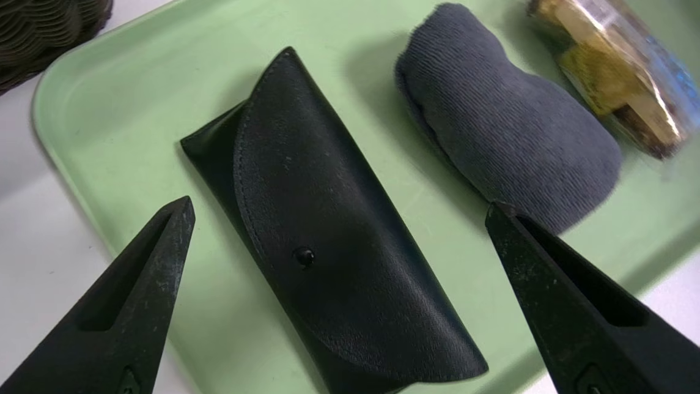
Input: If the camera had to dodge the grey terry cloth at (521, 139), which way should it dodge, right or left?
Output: left
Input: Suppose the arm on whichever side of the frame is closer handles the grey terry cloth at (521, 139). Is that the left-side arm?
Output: no
